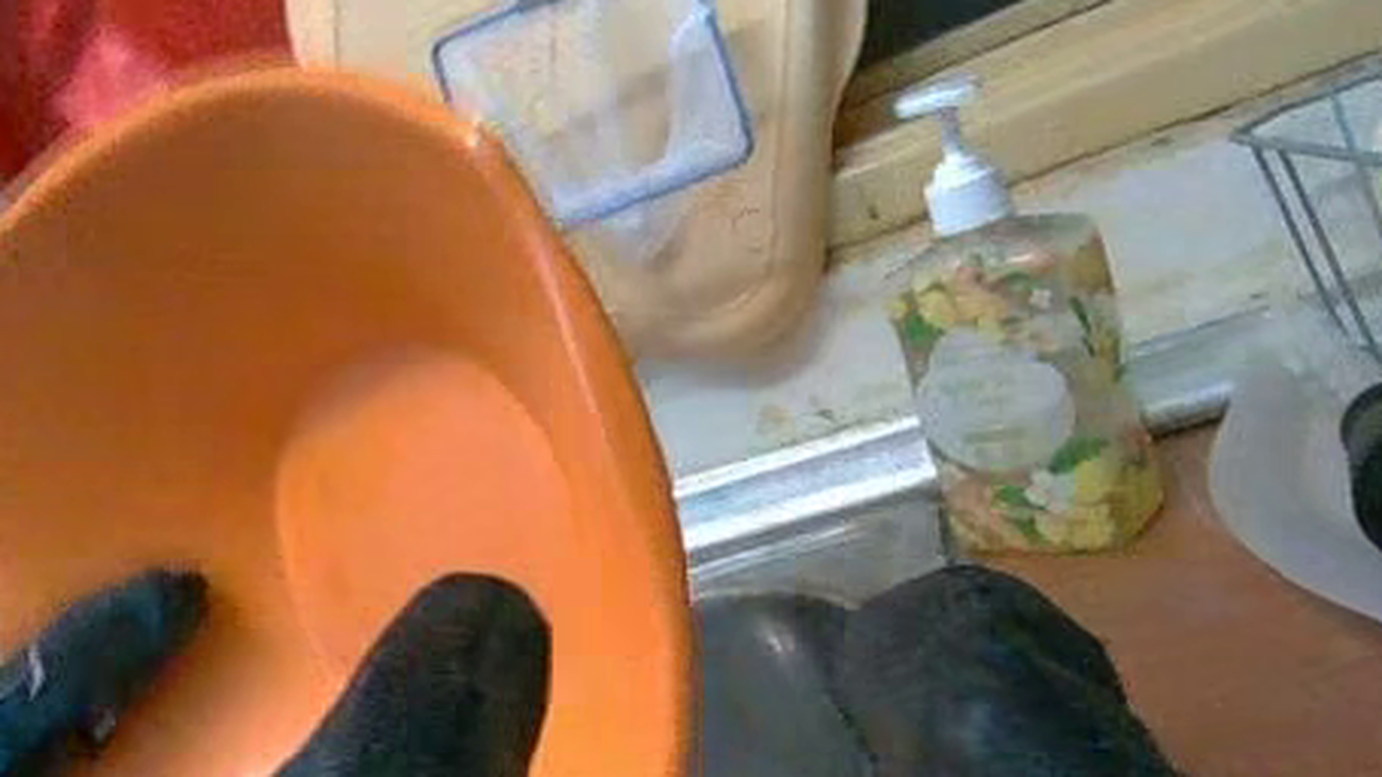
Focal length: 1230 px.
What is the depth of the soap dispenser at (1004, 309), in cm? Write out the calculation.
Real size ~ 17.9 cm
Edge pixels: (948, 79), (1063, 551)
Apparent size = sqrt((1063 - 948)**2 + (551 - 79)**2) = 486 px
Distance = focal length * real size / apparent size = 1230 * 17.9 / 486 = 45.3 cm
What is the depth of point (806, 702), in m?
0.536
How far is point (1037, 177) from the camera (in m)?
0.549
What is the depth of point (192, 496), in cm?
31.0
